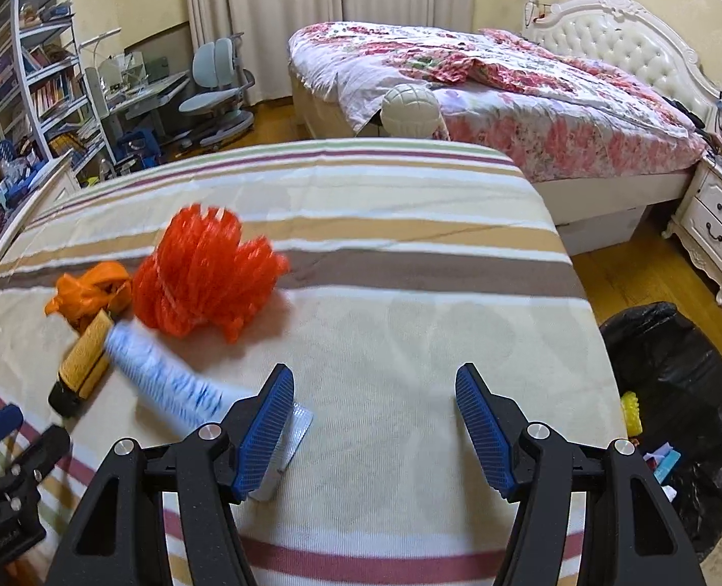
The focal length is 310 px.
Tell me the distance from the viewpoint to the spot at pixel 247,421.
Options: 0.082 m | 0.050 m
0.082 m
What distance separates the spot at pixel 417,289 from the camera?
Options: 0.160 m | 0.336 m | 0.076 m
0.160 m
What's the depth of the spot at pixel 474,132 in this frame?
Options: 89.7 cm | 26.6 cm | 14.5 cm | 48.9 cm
48.9 cm
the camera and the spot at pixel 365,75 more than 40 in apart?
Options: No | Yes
No
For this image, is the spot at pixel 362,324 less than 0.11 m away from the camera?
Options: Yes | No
No
